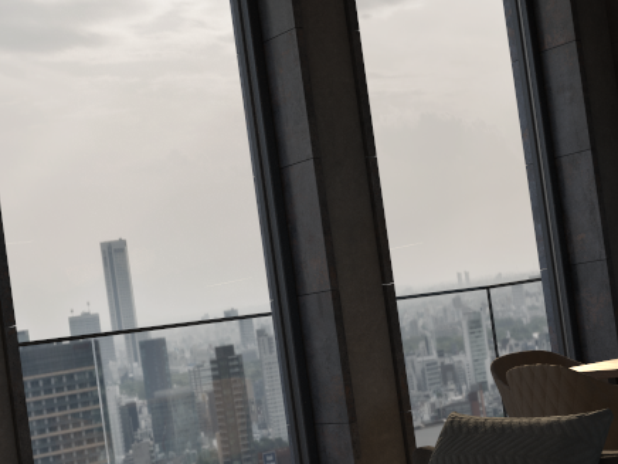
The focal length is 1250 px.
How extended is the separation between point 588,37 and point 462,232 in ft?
4.46

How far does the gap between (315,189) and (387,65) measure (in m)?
1.07

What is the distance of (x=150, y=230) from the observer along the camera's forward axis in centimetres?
546

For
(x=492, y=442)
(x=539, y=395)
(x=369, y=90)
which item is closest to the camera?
(x=492, y=442)

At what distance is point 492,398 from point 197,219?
6.48 feet

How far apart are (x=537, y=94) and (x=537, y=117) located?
0.41 feet

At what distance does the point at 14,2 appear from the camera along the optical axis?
5.23 metres

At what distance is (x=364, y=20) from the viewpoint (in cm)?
639

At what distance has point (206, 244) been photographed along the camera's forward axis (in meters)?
5.62

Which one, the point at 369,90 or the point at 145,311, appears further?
the point at 369,90

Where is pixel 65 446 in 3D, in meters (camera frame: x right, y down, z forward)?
(-1.00, 0.88, 5.06)

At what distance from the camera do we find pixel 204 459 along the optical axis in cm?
545

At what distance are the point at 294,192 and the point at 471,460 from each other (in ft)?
9.87

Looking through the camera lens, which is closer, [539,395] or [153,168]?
[539,395]

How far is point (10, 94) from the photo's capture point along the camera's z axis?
515cm

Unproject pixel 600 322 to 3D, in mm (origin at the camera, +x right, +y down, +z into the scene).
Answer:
(1588, 498, 6856)

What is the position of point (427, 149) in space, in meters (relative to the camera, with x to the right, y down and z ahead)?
(0.61, -0.42, 6.53)

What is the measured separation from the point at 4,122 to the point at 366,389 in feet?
6.54

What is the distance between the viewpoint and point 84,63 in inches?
212

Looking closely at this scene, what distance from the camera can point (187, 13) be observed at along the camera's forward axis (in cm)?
574

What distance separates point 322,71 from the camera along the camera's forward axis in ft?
19.1

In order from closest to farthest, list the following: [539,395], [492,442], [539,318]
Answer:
[492,442] → [539,395] → [539,318]

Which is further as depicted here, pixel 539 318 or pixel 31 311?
pixel 539 318
